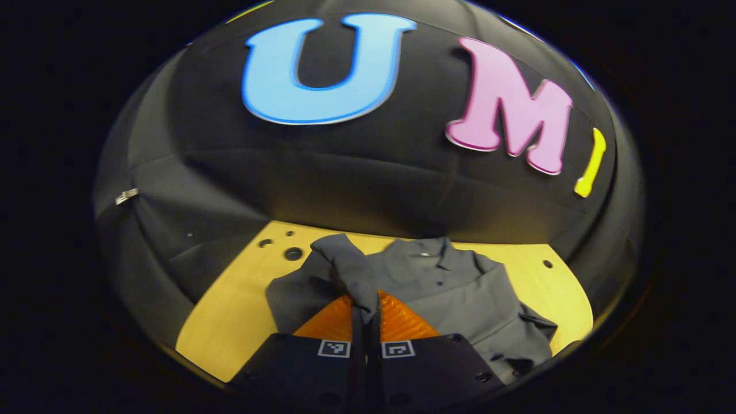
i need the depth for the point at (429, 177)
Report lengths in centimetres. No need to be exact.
35 cm
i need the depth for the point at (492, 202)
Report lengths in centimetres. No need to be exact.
38 cm
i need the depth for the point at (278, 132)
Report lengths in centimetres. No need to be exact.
29 cm
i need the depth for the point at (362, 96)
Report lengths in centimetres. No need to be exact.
25 cm
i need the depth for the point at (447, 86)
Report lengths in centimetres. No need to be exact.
23 cm
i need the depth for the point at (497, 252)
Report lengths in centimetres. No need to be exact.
47 cm
